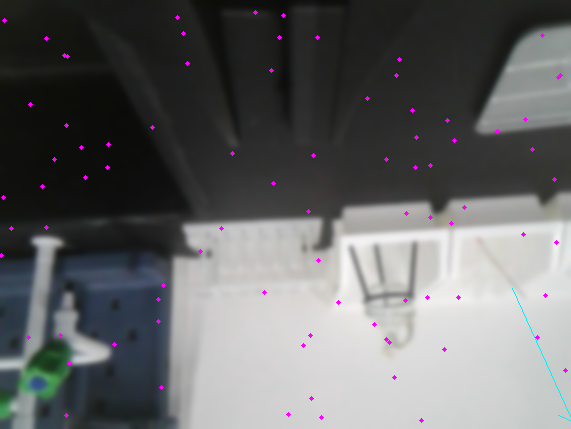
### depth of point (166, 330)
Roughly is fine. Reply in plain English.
From the lens, point (166, 330) is about 0.79 m away.

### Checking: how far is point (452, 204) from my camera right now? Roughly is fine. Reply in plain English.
The camera depth at point (452, 204) is 0.66 m.

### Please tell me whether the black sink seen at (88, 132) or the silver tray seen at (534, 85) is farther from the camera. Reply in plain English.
For the black sink seen at (88, 132) versus the silver tray seen at (534, 85), the deeper object is the black sink.

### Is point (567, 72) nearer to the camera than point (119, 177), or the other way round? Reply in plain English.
Point (119, 177) and point (567, 72) differ in depth, and the closer of them is point (567, 72).

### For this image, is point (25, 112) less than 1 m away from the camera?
Yep.

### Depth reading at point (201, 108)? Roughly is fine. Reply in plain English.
The distance from the camera to point (201, 108) is 0.42 m.

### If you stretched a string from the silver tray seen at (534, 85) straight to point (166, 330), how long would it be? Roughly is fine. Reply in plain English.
The vector from the silver tray seen at (534, 85) to point (166, 330) has a length of 0.66 m.

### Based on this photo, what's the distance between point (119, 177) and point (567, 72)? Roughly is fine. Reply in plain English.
In the real scene, point (119, 177) and point (567, 72) are separated by 0.57 m, point to point.

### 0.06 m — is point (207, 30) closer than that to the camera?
Nope.

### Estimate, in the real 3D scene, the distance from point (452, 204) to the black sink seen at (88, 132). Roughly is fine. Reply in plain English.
The distance of point (452, 204) from the black sink seen at (88, 132) is about 0.57 m.

